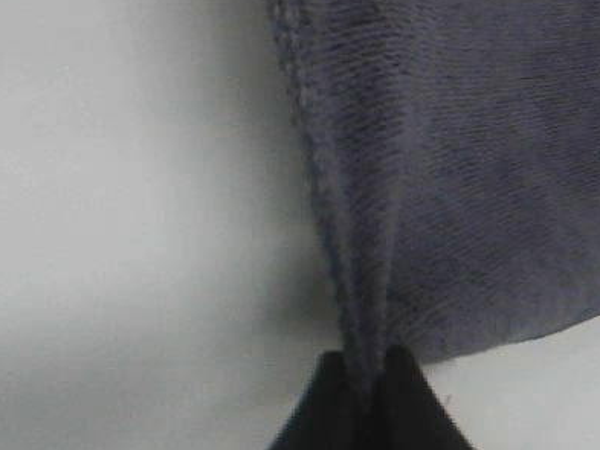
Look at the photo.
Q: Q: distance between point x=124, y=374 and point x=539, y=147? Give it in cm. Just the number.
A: 11.6
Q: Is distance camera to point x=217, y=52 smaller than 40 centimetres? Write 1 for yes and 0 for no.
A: 1
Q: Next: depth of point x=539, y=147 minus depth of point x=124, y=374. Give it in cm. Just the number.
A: 3.4
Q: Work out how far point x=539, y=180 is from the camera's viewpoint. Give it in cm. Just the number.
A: 19.3
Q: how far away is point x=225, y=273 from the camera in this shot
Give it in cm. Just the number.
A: 17.1
